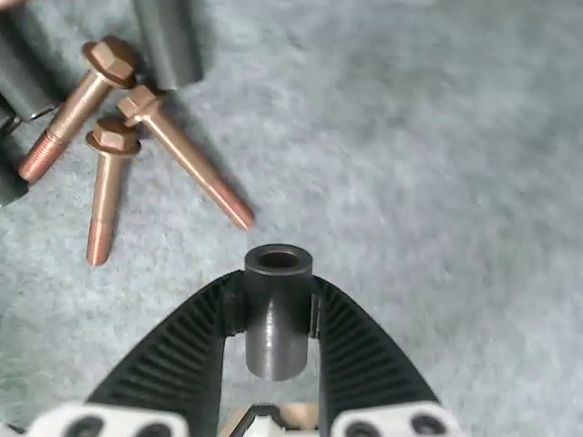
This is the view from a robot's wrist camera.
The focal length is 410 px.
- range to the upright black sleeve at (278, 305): 117 mm
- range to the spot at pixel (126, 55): 150 mm
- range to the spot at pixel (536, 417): 266 mm
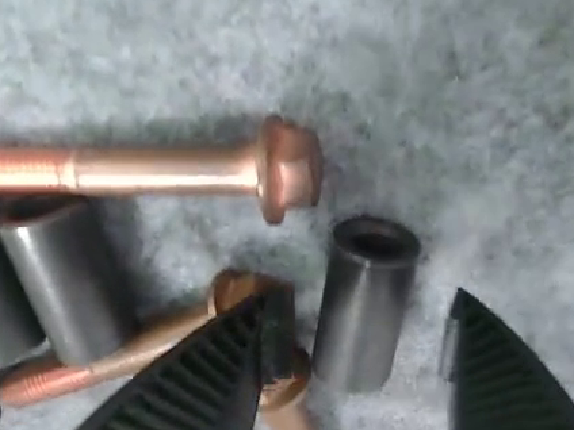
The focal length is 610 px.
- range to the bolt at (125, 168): 117 mm
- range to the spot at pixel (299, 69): 115 mm
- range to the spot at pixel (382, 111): 117 mm
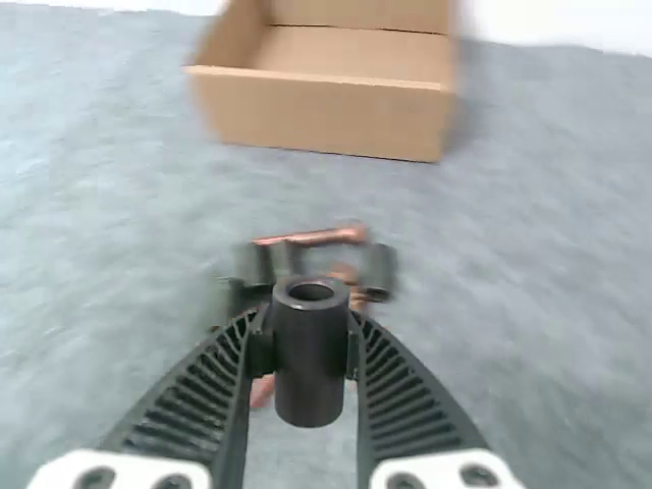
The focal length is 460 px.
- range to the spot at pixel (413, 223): 323 mm
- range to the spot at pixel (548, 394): 250 mm
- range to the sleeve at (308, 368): 121 mm
